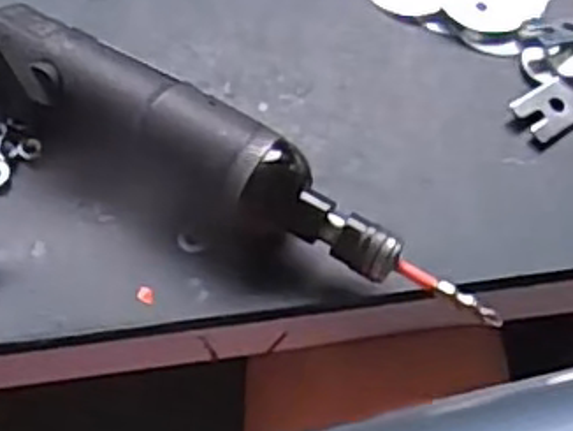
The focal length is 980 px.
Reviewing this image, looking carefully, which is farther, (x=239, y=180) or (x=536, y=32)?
(x=536, y=32)

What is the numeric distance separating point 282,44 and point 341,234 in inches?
4.59

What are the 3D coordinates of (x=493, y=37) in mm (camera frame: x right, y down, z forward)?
(90, -78, 435)

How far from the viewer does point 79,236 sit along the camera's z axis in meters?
0.37

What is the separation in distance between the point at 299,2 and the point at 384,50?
0.146ft

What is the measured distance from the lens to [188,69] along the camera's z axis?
0.41 meters

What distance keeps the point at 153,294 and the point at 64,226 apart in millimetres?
45

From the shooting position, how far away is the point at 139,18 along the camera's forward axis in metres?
0.42

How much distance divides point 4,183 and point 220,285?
9.3cm

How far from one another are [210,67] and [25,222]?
0.347 feet

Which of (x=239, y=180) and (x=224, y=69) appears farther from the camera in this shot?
(x=224, y=69)

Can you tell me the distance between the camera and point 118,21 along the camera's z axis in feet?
1.38

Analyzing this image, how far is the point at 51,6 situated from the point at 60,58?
0.07 m

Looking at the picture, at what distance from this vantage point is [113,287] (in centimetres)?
35.7

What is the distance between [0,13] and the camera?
369 millimetres

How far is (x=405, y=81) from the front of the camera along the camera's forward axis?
1.380 ft

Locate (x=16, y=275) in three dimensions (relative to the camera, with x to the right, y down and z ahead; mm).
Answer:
(-99, 22, 355)

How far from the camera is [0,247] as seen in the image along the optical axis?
1.179 ft

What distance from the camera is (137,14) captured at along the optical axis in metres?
0.42

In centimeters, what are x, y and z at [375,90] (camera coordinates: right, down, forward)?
(3.7, -5.3, 41.6)
